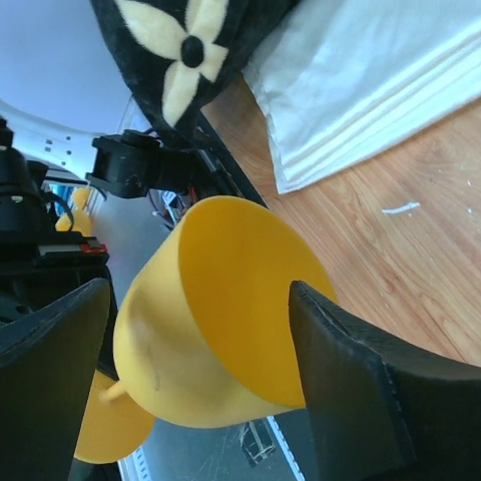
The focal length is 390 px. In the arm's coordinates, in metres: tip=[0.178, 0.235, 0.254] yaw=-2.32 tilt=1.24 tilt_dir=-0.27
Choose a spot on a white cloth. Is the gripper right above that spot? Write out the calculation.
White cloth: pixel (352, 75)
Where the gripper would land: (197, 289)
Offset right in the image ≈ -0.072 m (measured in the arm's xy plane; from this camera angle, the point appears right of the landing spot)
Offset up in the image ≈ 0.199 m
Image right, in the arm's axes = (cos(yaw), sin(yaw)) = (cos(-2.32), sin(-2.32)) = (-0.681, -0.732)
Image up, in the arm's axes = (-sin(yaw), cos(yaw)) = (0.732, -0.681)
Move = offset right · image right + offset up · image up = -0.072 · (-0.681, -0.732) + 0.199 · (0.732, -0.681) = (0.195, -0.083) m
Goal = tip + move = (0.178, 0.235) + (0.195, -0.083) = (0.373, 0.152) m
Length of the move = √(0.195² + (-0.083)²) = 0.212 m
Lined up (within 0.02 m)? 0.212 ≥ 0.02, so no
